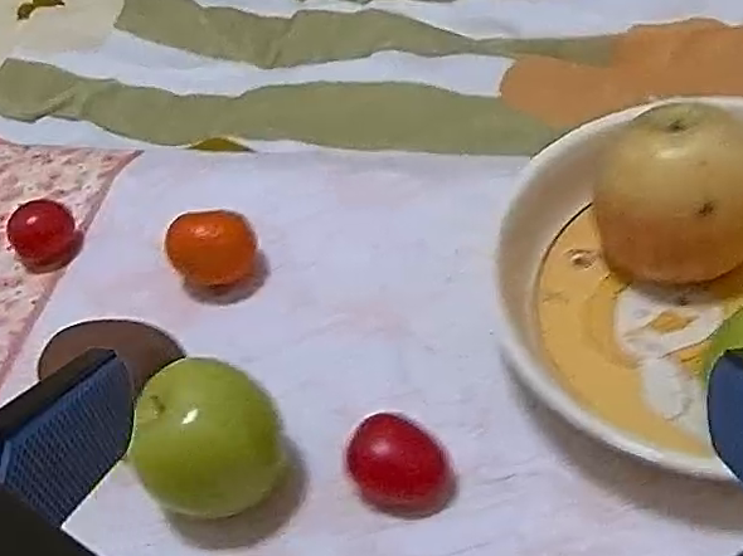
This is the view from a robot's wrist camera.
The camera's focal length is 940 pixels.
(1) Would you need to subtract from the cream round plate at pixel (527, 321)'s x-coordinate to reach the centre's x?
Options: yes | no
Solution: yes
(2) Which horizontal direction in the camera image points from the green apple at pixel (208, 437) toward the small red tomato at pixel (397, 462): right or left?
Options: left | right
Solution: right
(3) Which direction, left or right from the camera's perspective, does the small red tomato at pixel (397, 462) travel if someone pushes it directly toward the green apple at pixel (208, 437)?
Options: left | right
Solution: left
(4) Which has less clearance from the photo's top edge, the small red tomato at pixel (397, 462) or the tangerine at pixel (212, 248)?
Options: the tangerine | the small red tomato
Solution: the tangerine
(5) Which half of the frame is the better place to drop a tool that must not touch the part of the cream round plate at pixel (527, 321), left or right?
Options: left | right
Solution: left
